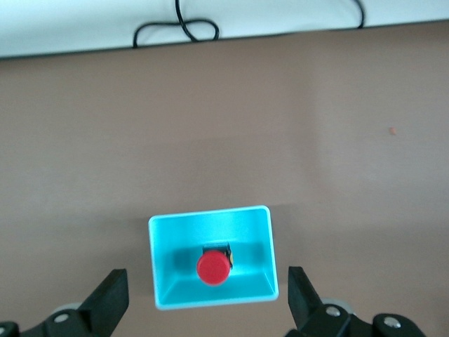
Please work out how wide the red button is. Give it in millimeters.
37
